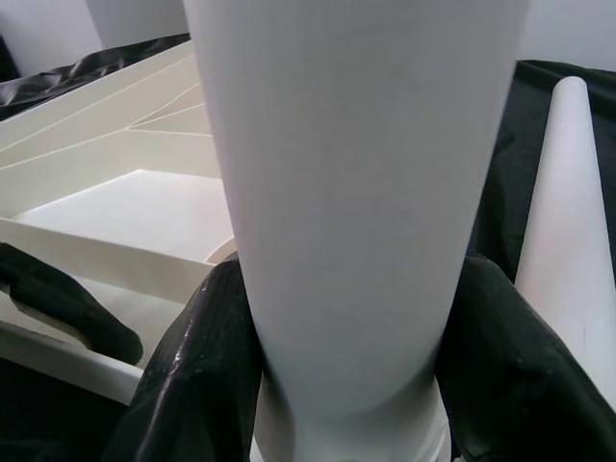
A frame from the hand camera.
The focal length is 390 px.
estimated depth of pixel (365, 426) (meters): 0.067
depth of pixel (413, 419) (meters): 0.069
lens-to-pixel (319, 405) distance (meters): 0.066
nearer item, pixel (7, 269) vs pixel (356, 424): pixel (356, 424)
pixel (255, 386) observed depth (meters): 0.065
